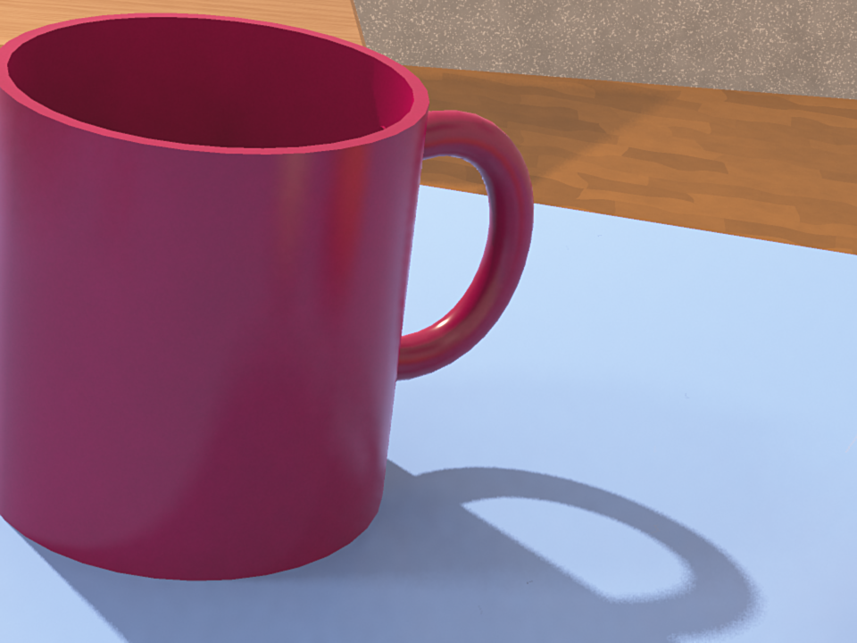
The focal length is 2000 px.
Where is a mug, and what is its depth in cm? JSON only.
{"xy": [219, 286], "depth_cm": 36.6}
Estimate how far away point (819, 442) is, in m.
0.478
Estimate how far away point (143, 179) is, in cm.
35.7
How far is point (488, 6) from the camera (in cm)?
343.6
